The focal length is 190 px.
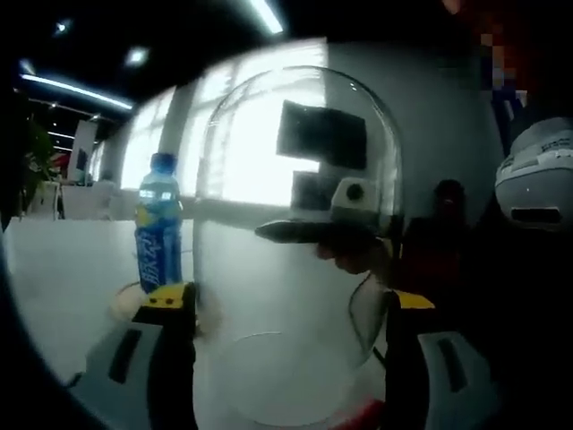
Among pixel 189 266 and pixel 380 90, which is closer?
pixel 189 266

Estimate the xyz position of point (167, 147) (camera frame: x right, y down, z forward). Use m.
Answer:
(-1.701, -0.820, 2.122)

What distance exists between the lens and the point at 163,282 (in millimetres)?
187

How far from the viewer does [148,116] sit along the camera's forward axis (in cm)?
250.9

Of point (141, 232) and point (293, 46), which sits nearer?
point (141, 232)

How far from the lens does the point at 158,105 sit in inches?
94.10

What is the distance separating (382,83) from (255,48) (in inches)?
64.98

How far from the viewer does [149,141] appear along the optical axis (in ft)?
7.70

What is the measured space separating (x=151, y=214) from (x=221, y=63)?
9.107 ft

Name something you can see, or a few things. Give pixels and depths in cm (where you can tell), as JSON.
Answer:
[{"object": "bottle", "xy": [158, 224], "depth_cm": 18.4}, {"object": "white table", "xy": [63, 269]}, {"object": "cover", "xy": [295, 233]}]

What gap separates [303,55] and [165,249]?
2160 mm

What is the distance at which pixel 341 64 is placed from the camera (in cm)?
138.0

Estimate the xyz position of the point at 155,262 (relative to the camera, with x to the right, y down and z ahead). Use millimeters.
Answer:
(-167, 69, 182)

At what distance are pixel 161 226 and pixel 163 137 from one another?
284.6cm

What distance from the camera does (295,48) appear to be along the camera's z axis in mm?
1574

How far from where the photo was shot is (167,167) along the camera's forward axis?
201 millimetres

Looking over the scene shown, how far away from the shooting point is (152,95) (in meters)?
2.48

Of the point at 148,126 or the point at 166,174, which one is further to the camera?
the point at 148,126
